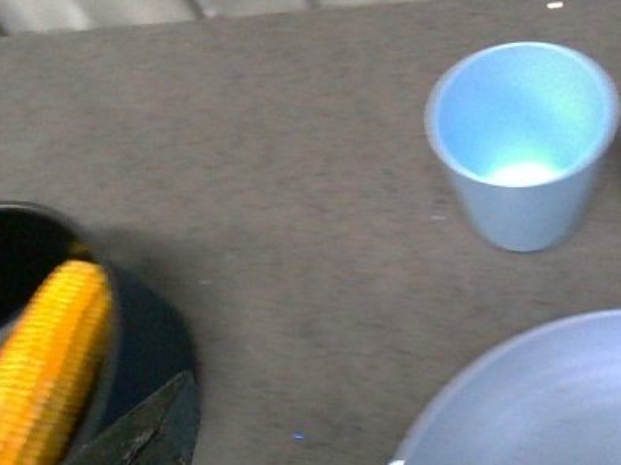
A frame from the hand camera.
distance, fingertips to the corn (centimeters): 27.3
